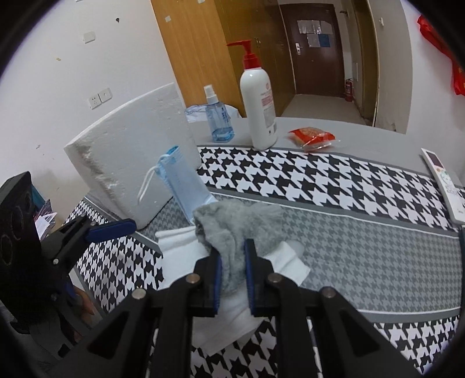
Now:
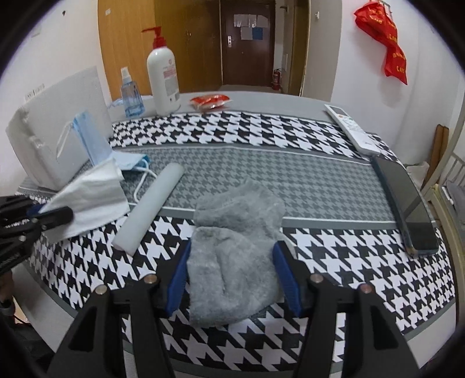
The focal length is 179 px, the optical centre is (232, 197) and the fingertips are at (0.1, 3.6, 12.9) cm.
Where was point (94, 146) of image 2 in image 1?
[186, 194]
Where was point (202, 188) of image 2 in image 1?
[322, 275]
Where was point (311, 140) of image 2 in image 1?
[416, 206]
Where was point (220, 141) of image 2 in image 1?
[336, 204]
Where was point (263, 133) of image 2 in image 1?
[376, 195]
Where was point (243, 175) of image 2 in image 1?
[362, 261]
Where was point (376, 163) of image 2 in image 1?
[462, 237]
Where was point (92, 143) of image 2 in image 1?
[184, 191]
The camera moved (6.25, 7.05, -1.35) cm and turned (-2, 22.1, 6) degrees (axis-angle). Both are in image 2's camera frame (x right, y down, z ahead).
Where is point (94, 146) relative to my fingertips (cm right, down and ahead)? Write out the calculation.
Match in image 1: (186, 194)
Lens distortion: too large to triangulate
Depth by eye ≈ 18.4 cm
Right of the camera ≈ -19.1 cm
Down from the camera ≈ -7.1 cm
From the fingertips = (right, down, depth) − fingertips = (-19.1, -7.1, 18.4) − (0.1, 3.6, 12.9) = (-19.2, -10.7, 5.5) cm
Would the fingertips close on that exact spot? no
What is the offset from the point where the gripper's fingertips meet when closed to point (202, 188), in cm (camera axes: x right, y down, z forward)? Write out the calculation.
Match in image 1: (322, 275)
Lens distortion: too large to triangulate
Depth by eye ≈ 17.8 cm
Right of the camera = (x − centre x) × depth ÷ focal length = (202 − 232) × 17.8 ÷ 179 = -3.0 cm
Down from the camera = (y − centre y) × depth ÷ focal length = (188 − 197) × 17.8 ÷ 179 = -0.9 cm
From the fingertips = (right, down, depth) − fingertips = (-3.0, -0.9, 17.8) − (0.1, 3.6, 12.9) = (-3.1, -4.5, 4.9) cm
Would the fingertips close on that exact spot? no
